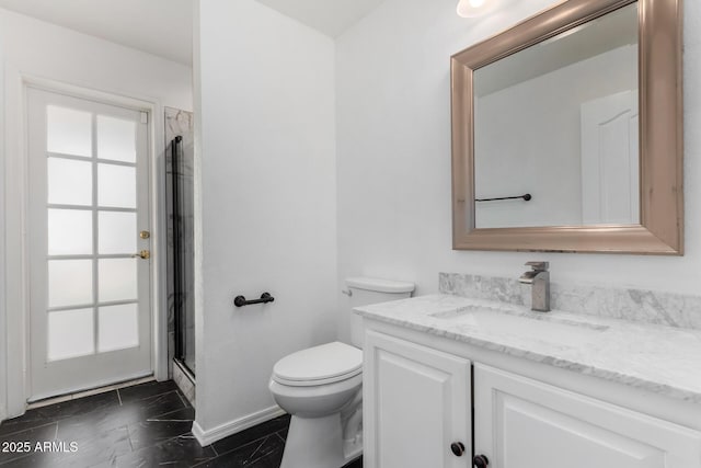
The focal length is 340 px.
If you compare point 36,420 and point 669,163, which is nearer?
point 669,163

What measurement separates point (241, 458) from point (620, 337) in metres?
1.62

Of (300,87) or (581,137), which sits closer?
(581,137)

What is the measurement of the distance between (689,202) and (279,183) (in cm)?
174

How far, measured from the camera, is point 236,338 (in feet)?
6.05

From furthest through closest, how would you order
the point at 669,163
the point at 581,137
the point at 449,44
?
the point at 449,44, the point at 581,137, the point at 669,163

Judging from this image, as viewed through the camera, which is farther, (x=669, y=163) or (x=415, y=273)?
(x=415, y=273)

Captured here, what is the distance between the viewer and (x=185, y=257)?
7.97 feet

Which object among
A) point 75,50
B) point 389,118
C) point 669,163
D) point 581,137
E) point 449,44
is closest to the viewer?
point 669,163

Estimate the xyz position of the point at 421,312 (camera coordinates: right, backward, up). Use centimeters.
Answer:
(24, -119, -27)

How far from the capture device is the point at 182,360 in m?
2.45

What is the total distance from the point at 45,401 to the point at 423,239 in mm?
2559

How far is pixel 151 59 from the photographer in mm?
2531

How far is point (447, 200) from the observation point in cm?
159

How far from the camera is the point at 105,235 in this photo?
2.43 meters

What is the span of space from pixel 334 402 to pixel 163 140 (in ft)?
7.28

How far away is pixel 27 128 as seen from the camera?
2.15m

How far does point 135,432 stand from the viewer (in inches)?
72.3

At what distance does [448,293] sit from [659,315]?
28.0 inches

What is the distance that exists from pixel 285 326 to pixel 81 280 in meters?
1.49

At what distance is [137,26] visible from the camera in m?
2.21

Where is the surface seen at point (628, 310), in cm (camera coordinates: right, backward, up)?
(86, -106, -24)

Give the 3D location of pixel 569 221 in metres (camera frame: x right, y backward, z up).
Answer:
(0.77, -1.22, 0.04)
